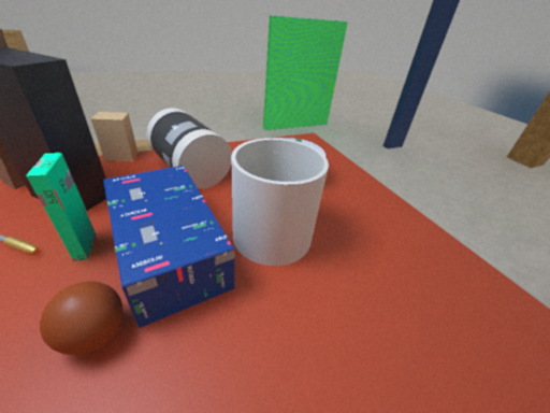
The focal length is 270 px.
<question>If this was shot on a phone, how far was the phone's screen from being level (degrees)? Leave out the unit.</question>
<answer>53</answer>
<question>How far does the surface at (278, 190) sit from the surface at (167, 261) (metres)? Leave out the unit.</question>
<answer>0.09</answer>
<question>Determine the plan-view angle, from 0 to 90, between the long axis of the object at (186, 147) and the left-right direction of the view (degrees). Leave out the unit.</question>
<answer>51</answer>
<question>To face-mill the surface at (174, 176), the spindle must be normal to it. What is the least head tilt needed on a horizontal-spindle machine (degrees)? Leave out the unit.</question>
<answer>90</answer>
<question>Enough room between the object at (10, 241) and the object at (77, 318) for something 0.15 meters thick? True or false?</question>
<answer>False.</answer>
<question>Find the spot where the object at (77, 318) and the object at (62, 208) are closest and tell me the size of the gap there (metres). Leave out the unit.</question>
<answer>0.05</answer>
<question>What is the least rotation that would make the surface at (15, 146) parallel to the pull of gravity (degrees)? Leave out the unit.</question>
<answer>0</answer>
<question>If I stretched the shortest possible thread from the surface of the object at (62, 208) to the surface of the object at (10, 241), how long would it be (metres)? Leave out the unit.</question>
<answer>0.03</answer>
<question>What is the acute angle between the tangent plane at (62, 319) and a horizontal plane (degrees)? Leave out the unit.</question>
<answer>36</answer>
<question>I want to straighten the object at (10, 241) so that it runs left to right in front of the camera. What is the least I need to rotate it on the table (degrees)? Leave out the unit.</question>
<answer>19</answer>
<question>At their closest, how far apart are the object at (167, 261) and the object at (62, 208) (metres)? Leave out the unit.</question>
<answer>0.02</answer>
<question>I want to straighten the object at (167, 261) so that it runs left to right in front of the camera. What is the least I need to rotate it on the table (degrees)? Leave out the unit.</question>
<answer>60</answer>
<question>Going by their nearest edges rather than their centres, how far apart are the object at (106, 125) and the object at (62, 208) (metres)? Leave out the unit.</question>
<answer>0.15</answer>
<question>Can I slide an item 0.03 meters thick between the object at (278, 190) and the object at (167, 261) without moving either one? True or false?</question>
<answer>False.</answer>
